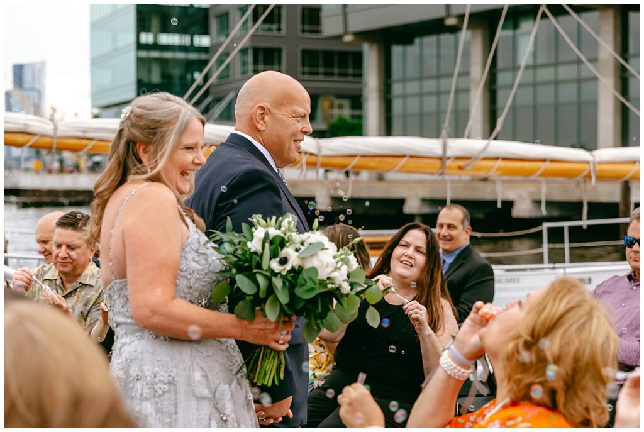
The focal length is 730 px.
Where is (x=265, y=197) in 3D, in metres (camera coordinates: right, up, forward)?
(-0.22, 0.07, 2.88)

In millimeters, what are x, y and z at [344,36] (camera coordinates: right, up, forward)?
(1060, 8274, 33812)

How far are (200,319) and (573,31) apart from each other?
2946cm

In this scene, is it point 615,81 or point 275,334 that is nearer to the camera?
point 275,334

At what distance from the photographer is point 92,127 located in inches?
292

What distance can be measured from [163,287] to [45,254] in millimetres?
3115

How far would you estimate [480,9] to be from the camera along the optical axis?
2873cm

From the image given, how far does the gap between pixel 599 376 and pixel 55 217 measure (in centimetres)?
398

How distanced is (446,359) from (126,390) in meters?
1.08

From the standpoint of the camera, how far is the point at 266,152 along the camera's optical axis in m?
3.29

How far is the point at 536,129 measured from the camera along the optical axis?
31141 mm

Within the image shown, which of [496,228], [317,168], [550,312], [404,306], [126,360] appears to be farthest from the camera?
[496,228]

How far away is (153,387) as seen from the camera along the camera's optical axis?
2.47m

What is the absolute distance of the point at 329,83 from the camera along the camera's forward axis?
5253 centimetres

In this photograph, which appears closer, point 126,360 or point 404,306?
point 126,360

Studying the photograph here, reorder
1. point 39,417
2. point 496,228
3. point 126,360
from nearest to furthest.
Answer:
point 39,417
point 126,360
point 496,228

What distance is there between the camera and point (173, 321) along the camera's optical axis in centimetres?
237

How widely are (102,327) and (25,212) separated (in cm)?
3237

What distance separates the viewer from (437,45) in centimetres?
3372

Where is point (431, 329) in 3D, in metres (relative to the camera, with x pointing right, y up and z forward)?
(0.60, -0.62, 4.03)

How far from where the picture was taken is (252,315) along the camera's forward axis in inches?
96.7

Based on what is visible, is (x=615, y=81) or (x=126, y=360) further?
(x=615, y=81)

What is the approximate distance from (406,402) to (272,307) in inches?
66.4
